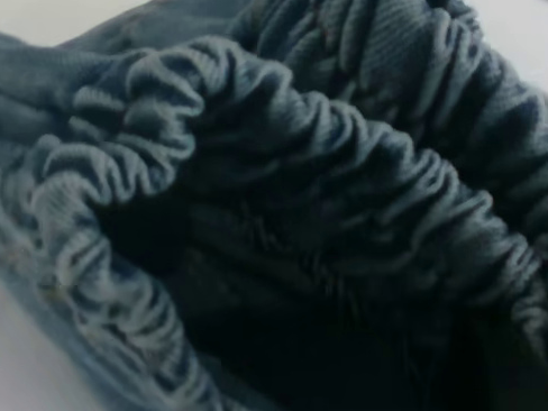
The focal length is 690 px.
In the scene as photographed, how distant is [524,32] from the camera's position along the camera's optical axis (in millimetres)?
697

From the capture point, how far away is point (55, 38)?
35.6cm

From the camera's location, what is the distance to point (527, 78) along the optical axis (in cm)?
67.0

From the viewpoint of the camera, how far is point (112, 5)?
38.4 cm

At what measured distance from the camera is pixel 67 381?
31.2 centimetres

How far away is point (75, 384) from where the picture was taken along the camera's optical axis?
0.314m

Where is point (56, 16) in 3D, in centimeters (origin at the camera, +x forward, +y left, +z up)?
(36.0, 11.3, 9.9)

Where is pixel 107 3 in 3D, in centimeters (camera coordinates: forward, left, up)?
(38.2, 9.2, 11.2)

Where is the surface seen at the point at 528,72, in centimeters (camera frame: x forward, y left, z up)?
(67.4, -24.6, 12.9)

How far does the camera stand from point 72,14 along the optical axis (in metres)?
0.366

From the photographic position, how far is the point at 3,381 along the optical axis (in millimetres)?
295

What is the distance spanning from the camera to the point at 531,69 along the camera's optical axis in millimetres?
680
